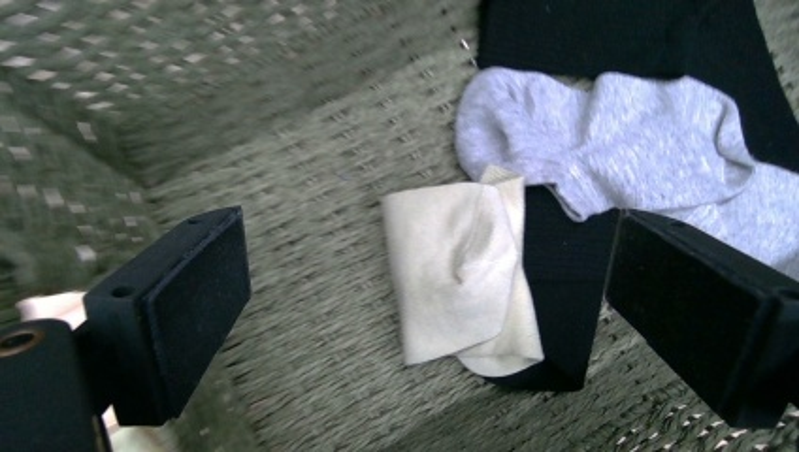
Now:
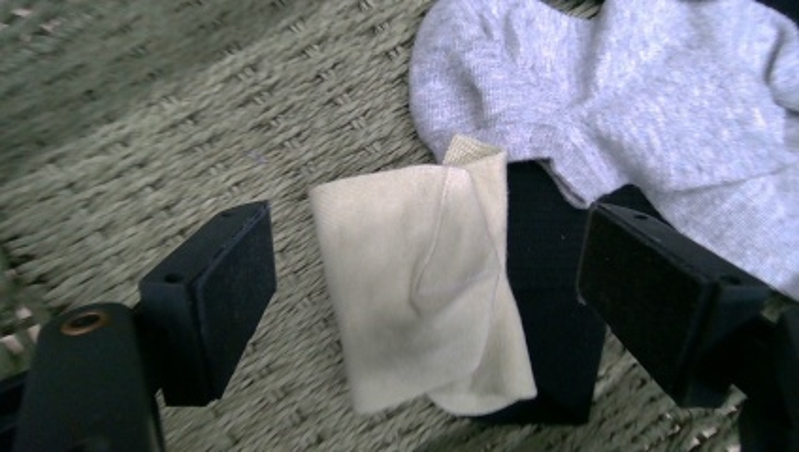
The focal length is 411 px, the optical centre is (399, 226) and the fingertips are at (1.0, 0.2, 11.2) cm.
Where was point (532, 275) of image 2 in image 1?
[541, 270]
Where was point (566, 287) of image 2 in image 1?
[568, 281]
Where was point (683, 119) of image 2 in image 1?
[651, 162]
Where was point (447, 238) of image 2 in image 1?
[482, 232]
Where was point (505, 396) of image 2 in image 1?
[520, 356]
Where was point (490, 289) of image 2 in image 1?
[511, 270]
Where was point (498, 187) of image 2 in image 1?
[518, 201]
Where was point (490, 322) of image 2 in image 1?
[510, 296]
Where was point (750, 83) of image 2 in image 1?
[698, 140]
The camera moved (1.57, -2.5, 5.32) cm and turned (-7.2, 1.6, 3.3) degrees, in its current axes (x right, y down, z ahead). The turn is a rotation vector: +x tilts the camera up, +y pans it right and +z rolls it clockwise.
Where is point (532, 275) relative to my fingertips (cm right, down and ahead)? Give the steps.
In image 1: (541, 270)
Lens distortion: small
Corrected for the turn = (541, 270) rotated by (7.2, -1.6, -3.3) degrees = (528, 210)
Disparity in y = 210 - 275 = -65 px
Pixels from centre = 210 - 226 = -16 px
Depth = (focal length · move down - pixels from centre · move ahead) / disparity = (411 · (-2.5) - (-16) · 5.32) / (-65) = (-1027.5 - (-85.12)) / (-65) = -942.38 / (-65) = 14.5 cm
Right of the camera = (x - centre x) · depth / focal length = (532 - 399) · 14.5 / 411 = 4.7 cm
Down from the camera = (y - centre y) · depth / focal length = (275 - 226) · 14.5 / 411 = 1.7 cm
Offset = (right, down, depth) - fingertips = (4.7, 1.7, 14.5) - (1.0, 0.2, 11.2) = (3.7, 1.5, 3.3) cm
Between the fingers? no
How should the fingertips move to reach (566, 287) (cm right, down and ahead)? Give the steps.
In image 1: (568, 281)
Lens distortion: small
Corrected for the turn = (568, 281) rotated by (7.2, -1.6, -3.3) degrees = (555, 219)
Disparity in y = 219 - 287 = -68 px
Pixels from centre = 219 - 226 = -7 px
Depth = (focal length · move down - pixels from centre · move ahead) / disparity = (411 · (-2.5) - (-7) · 5.32) / (-68) = (-1027.5 - (-37.24)) / (-68) = -990.26 / (-68) = 14.6 cm
Right of the camera = (x - centre x) · depth / focal length = (566 - 399) · 14.6 / 411 = 5.9 cm
Down from the camera = (y - centre y) · depth / focal length = (287 - 226) · 14.6 / 411 = 2.2 cm
Offset = (right, down, depth) - fingertips = (5.9, 2.2, 14.6) - (1.0, 0.2, 11.2) = (4.9, 2.0, 3.4) cm
Between the fingers? no
